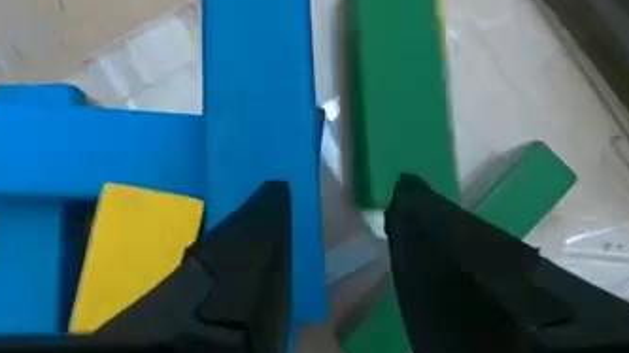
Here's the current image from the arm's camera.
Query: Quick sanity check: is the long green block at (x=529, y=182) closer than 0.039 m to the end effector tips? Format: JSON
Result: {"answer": false}
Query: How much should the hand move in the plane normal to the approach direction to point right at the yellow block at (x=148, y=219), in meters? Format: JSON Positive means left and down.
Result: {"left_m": 0.043, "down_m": 0.024}
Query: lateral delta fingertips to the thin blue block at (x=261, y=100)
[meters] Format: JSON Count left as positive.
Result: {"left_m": 0.016}
